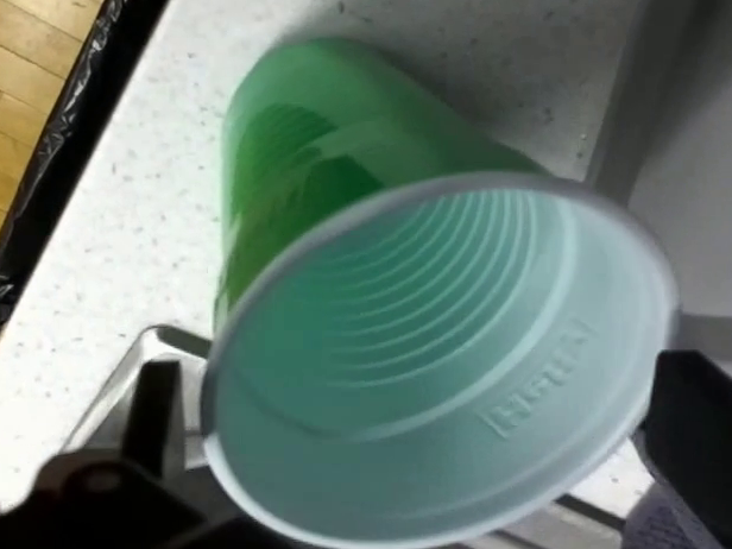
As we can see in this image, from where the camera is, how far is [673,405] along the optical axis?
6.30 inches

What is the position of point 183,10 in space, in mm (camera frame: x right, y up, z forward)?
(-52, 75, 244)

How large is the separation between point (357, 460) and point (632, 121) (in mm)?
140

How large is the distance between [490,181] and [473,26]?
4.76 inches

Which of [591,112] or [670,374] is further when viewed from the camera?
[591,112]

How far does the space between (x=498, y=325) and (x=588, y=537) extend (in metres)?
0.20

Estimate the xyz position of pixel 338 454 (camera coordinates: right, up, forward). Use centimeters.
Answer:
(-0.6, -4.0, 19.1)

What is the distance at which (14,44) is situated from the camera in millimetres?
1082

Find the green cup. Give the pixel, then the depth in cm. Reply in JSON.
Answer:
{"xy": [412, 325], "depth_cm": 21.4}

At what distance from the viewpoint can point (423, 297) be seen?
0.22 m

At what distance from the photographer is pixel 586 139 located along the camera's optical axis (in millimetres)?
275

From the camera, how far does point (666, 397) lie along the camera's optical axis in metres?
0.16

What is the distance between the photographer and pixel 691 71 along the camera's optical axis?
26.4 centimetres

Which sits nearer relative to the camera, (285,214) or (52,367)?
(285,214)

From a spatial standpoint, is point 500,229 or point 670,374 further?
point 500,229

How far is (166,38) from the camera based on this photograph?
24.8cm

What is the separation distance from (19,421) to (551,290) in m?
0.22

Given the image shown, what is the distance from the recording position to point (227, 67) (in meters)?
0.25
